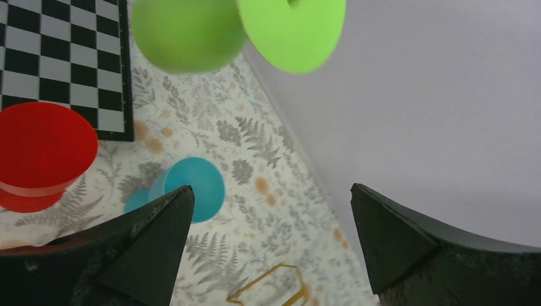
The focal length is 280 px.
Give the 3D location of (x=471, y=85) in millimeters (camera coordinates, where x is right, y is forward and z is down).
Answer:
(371, 510, -133)

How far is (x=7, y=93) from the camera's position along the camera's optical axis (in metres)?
0.357

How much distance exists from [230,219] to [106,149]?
25.5cm

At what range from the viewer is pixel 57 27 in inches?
16.59

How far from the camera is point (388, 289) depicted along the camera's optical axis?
101 mm

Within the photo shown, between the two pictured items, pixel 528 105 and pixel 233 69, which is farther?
pixel 233 69

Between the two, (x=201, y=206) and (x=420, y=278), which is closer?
(x=420, y=278)

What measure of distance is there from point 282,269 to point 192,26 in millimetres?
543

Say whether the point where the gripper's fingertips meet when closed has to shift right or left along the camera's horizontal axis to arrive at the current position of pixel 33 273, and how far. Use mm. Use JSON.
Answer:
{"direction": "left", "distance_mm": 44}

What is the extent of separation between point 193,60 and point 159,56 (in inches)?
1.31

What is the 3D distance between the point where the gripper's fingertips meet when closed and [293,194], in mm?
562

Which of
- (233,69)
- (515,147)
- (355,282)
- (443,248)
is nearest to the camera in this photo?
(443,248)

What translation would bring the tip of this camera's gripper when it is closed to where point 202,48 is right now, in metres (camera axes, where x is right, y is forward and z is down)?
(-0.050, 0.047, -0.096)

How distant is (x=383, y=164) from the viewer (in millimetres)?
671

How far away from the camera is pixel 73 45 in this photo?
0.430 meters

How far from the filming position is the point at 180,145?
20.82 inches

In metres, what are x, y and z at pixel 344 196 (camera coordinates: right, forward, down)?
(0.201, 0.774, 0.114)

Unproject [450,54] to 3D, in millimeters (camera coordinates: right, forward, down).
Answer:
(331, 508, -189)

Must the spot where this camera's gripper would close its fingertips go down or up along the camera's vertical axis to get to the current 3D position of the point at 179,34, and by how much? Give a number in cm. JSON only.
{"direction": "up", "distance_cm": 10.4}

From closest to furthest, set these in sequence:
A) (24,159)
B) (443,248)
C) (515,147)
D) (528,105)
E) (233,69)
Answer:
(443,248) < (24,159) < (528,105) < (515,147) < (233,69)

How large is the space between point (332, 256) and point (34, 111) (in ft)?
2.248

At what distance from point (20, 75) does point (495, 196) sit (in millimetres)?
849

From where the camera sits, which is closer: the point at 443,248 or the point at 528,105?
the point at 443,248

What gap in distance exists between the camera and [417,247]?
0.080 meters

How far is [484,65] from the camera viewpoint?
0.489m

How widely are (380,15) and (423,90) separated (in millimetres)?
174

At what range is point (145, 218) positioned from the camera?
9.5 centimetres
